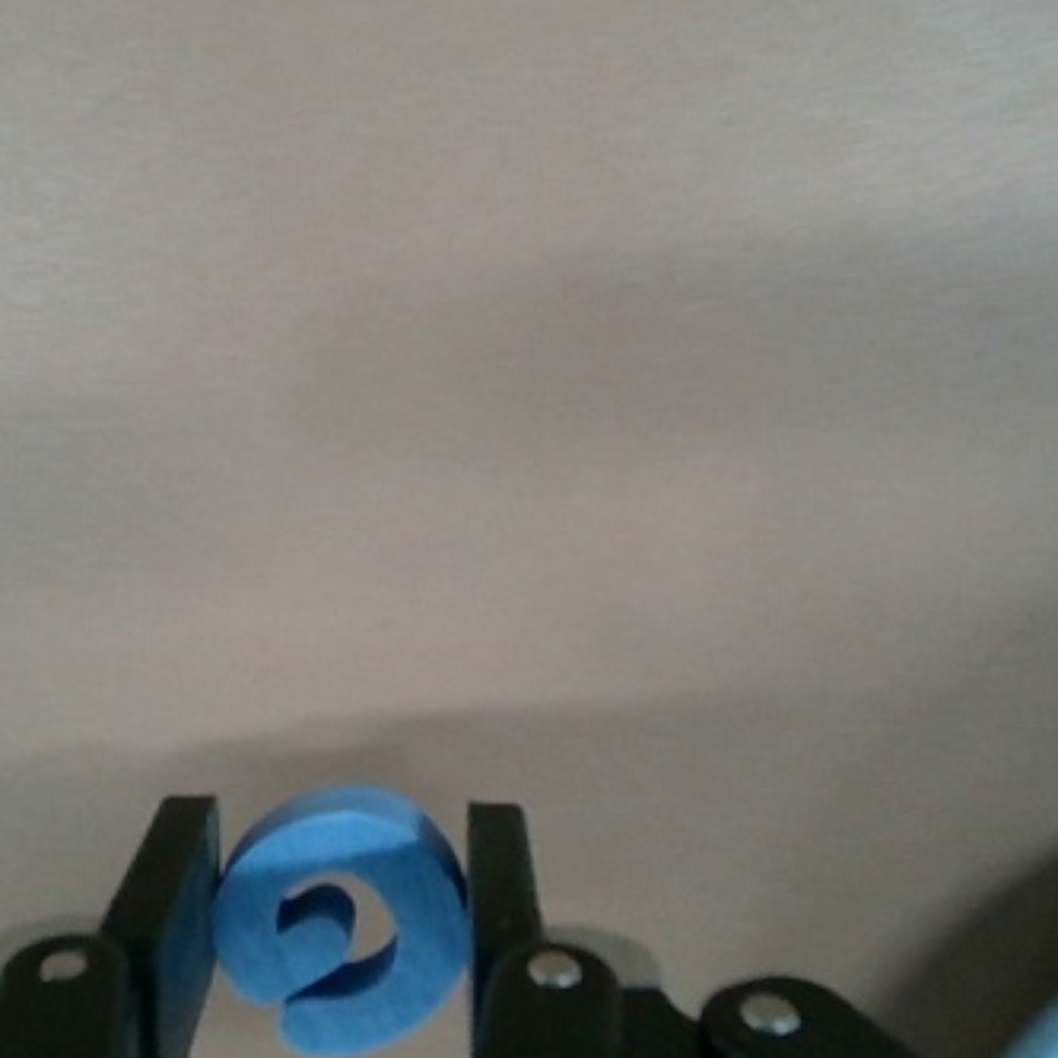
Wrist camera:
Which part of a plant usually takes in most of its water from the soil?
The roots
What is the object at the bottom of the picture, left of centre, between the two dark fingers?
A blue curved letter or number
distance camera the round blue letter at (344, 932)
Give it in centimetres. Return JSON.
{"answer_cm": 14.6}
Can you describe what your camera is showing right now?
Black gripper fingers hold a rounded blue character-shaped piece above a plain beige-grey surface with soft shadows, and a bit of something blue shows in the bottom right corner.
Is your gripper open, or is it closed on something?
It is closed on an object, with the fingers held apart by it.
